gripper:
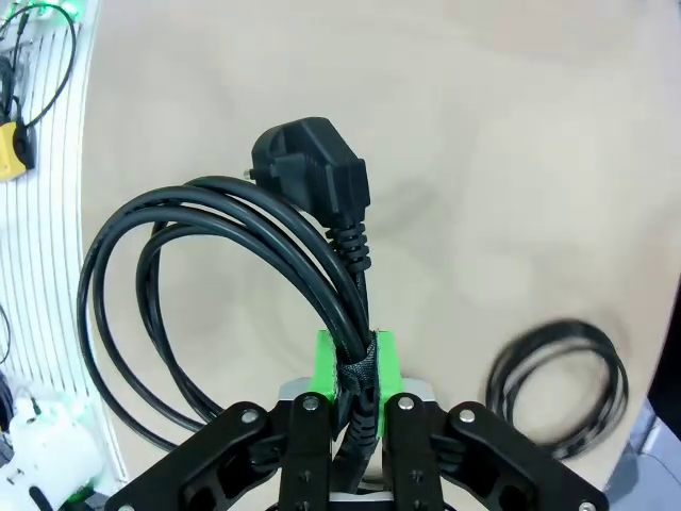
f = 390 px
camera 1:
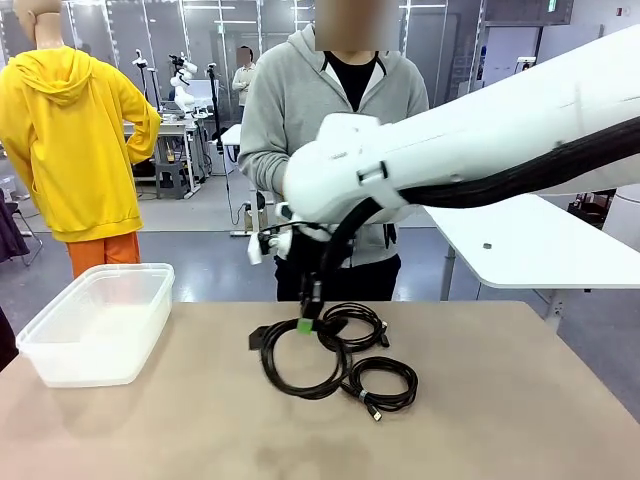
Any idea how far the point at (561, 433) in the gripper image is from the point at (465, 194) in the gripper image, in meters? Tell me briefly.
Roughly 0.267 metres.
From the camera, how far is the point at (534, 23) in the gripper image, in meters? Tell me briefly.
The depth is 0.247 metres.
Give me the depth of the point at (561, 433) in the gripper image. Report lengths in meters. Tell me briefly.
Close to 0.323 metres.
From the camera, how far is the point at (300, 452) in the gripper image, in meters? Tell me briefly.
0.084 metres or so.
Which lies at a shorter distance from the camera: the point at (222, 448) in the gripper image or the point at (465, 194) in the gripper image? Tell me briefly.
The point at (222, 448) in the gripper image, by the look of it.
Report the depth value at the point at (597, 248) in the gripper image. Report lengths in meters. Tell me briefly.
The depth is 0.283 metres.
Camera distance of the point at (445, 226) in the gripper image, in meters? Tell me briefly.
The point at (445, 226) in the gripper image sits about 0.287 metres away.
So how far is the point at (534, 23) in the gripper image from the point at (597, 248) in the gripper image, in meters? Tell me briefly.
Just about 0.199 metres.
